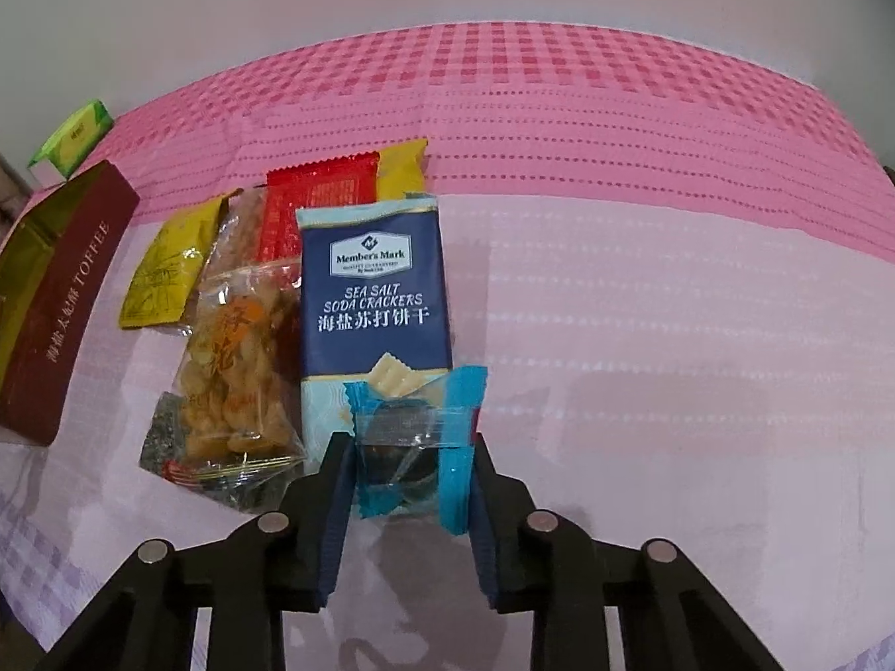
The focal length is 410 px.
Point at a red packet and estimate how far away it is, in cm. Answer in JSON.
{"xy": [342, 181], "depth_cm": 18.3}
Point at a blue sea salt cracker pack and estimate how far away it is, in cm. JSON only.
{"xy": [372, 261], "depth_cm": 14.1}
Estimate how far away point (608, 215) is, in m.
0.18
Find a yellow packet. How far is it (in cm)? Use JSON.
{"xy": [166, 274], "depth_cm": 20.2}
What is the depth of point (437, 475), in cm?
10.5
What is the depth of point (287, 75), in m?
0.35
